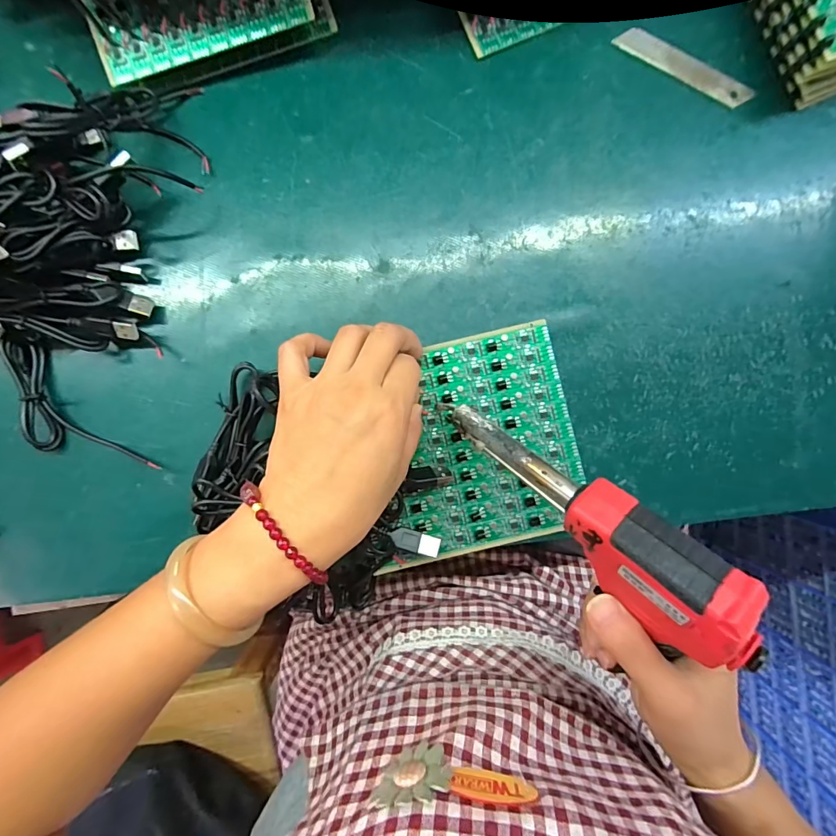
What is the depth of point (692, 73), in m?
0.296
